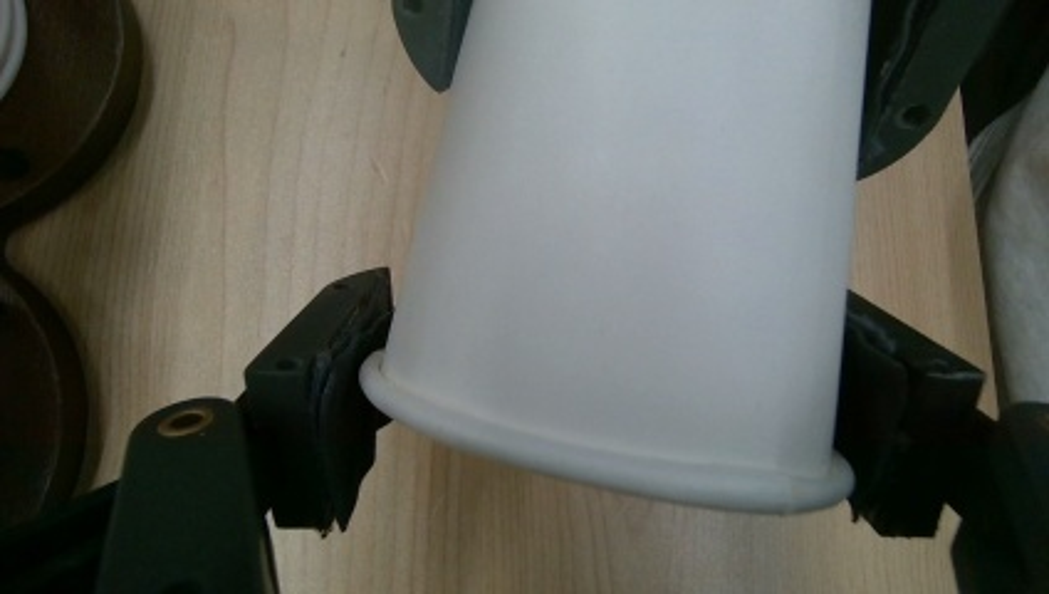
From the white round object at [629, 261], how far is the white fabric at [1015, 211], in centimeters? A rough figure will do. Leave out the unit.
21
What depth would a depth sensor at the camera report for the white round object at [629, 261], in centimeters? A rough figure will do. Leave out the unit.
6
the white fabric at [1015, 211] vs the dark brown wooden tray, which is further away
white fabric
